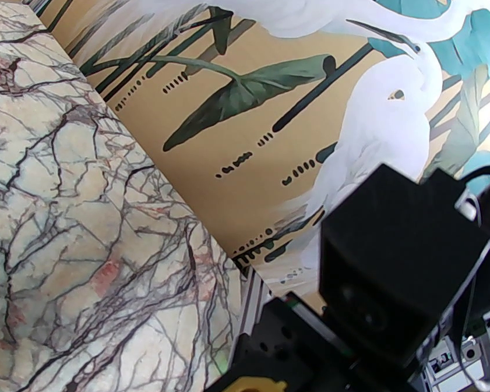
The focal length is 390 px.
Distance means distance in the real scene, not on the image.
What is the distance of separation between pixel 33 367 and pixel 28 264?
0.337 feet

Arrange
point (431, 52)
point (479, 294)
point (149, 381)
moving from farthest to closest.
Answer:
point (431, 52), point (149, 381), point (479, 294)

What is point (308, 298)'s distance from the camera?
0.806 m

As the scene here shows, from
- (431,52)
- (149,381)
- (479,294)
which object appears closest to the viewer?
(479,294)

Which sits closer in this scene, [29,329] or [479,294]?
[479,294]

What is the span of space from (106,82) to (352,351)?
69.8 centimetres

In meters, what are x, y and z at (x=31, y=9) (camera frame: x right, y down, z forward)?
(-0.423, -0.396, 0.638)

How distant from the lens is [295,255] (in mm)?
780

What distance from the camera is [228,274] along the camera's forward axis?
2.211ft

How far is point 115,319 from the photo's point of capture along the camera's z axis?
1.242 feet

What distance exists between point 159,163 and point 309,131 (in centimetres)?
29.2

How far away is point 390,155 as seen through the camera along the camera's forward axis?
704mm

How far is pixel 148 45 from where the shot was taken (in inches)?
26.69

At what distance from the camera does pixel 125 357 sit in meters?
0.356

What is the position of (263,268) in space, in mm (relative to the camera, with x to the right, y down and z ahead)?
(39, 148, 793)

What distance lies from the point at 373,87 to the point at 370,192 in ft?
2.085

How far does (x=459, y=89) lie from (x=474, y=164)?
15.5 cm

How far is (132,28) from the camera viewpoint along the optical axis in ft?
2.196

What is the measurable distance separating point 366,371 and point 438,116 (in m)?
0.664

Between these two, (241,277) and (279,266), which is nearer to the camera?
(241,277)

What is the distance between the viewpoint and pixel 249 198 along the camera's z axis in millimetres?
751

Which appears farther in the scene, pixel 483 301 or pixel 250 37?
pixel 250 37

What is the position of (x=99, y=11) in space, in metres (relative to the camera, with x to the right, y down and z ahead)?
(-0.274, -0.369, 0.661)
